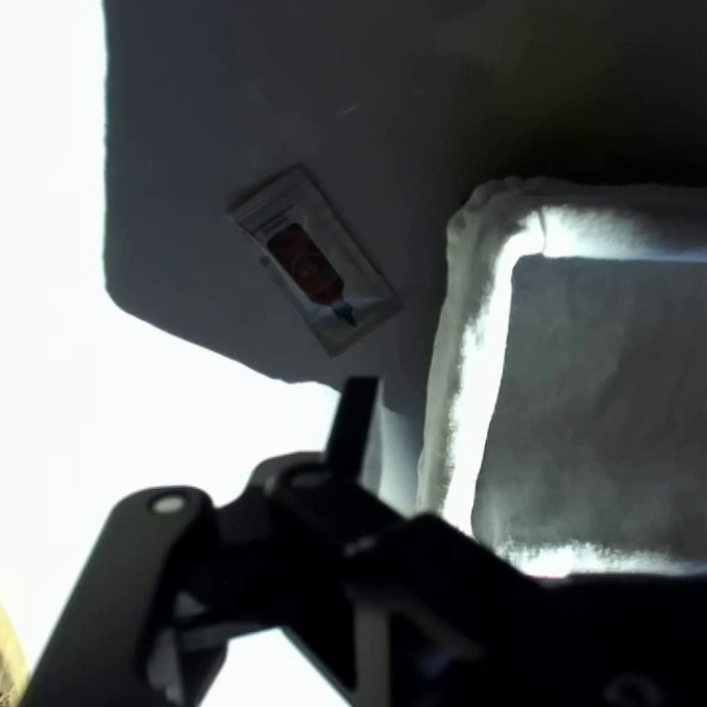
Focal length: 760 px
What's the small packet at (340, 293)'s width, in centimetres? ~3.5 centimetres.
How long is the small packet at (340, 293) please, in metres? ~0.074 metres.
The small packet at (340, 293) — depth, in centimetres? ~32.2 centimetres.
